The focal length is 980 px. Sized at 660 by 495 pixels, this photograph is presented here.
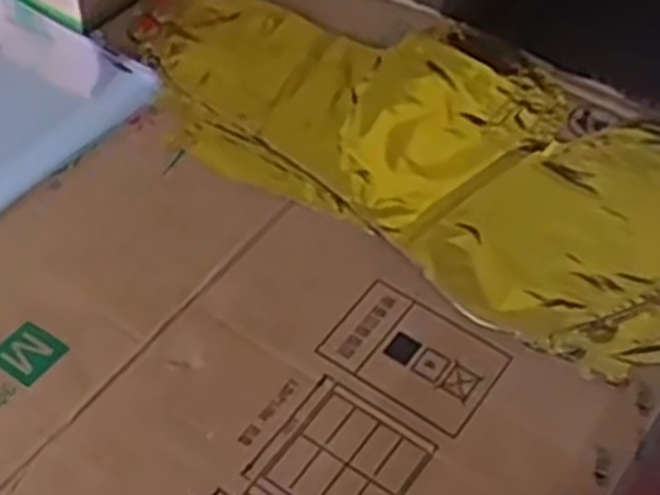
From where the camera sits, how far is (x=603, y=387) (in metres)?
0.554

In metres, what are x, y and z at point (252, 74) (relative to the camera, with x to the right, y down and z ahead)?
(-0.055, -0.122, 0.699)

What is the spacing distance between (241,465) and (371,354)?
104 mm

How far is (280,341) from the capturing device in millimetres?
554

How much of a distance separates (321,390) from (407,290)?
0.294ft

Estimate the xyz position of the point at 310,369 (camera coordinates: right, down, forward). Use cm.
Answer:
(-1.1, 6.9, 54.2)

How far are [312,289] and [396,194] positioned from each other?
0.320 ft

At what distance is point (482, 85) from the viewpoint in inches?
28.25

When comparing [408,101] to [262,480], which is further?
[408,101]

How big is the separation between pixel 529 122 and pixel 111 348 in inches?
13.45

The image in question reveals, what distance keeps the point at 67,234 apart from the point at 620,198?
1.162ft

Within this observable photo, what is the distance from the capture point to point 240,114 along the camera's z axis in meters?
0.671

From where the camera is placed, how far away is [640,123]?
717 mm

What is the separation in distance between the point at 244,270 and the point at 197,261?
30 mm

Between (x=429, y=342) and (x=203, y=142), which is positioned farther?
(x=203, y=142)

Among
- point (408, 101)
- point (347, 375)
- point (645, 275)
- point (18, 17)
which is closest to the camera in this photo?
point (347, 375)

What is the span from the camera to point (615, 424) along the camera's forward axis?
0.539 m

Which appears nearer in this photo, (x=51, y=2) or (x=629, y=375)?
(x=629, y=375)

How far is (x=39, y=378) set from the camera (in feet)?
1.706

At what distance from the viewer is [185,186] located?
0.629 m

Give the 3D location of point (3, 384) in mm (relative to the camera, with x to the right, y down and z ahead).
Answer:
(-177, 74, 513)

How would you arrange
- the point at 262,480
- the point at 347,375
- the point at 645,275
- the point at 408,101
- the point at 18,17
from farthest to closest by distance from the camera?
1. the point at 18,17
2. the point at 408,101
3. the point at 645,275
4. the point at 347,375
5. the point at 262,480

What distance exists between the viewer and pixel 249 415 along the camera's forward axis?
0.517 meters
